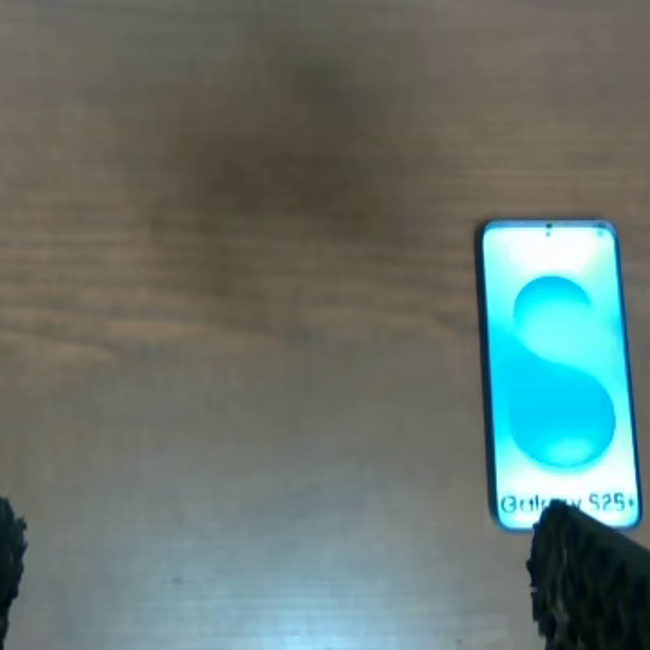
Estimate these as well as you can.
Input: Say how far the tool tip is from the phone at (553, 324). A rough figure will do.
Output: 25 cm
